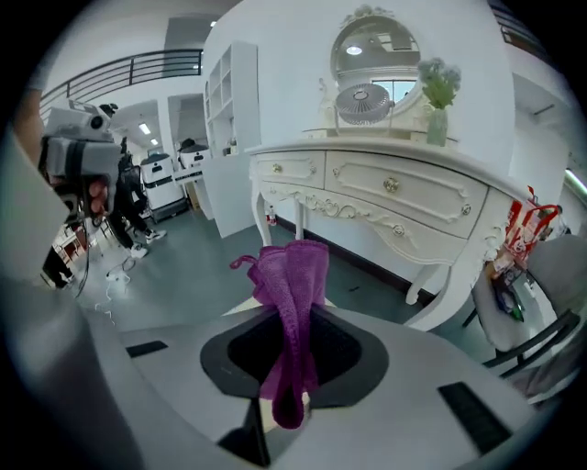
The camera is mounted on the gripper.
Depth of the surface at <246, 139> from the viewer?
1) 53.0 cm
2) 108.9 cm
2) 108.9 cm
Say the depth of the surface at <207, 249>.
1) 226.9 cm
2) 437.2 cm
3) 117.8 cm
3) 117.8 cm
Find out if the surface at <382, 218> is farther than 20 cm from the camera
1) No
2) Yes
2) Yes
